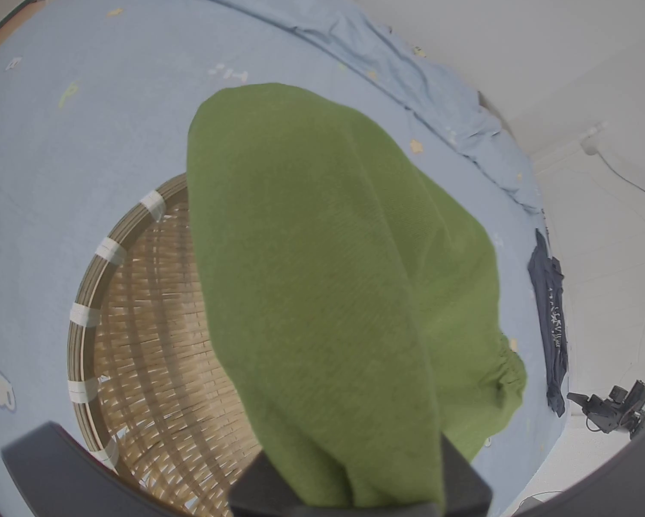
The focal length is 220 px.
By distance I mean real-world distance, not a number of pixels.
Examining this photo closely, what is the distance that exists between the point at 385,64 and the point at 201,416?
23.21 inches

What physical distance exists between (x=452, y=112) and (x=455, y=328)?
0.528 metres

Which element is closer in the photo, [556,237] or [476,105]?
[476,105]

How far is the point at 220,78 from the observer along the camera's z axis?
214 millimetres

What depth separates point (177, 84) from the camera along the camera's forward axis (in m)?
0.189

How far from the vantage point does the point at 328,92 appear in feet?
0.946

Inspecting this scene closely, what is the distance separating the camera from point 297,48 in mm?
292

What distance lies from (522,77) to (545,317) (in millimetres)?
1514

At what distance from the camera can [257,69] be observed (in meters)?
0.243

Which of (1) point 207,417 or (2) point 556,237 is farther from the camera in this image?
(2) point 556,237

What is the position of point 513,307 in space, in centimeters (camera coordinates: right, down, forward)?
(41.7, 11.7, 37.7)

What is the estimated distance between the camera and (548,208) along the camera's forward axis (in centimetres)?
78.9

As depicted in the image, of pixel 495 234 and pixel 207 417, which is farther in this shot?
pixel 495 234

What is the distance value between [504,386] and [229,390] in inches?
8.49

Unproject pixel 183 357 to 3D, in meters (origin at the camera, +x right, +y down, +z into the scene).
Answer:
(-0.094, 0.065, 0.132)

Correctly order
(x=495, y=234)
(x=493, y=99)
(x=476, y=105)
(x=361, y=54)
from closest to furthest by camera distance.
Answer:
1. (x=361, y=54)
2. (x=495, y=234)
3. (x=476, y=105)
4. (x=493, y=99)

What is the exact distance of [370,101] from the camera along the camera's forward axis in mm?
332

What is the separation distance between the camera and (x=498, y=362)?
141 millimetres

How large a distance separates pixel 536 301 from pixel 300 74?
0.804m

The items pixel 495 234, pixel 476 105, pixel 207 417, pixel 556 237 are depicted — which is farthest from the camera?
pixel 556 237

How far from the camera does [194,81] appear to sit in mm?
199

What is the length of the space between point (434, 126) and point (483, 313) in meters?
0.448

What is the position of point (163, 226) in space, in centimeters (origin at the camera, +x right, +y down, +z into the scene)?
(-8.3, -1.5, 10.4)
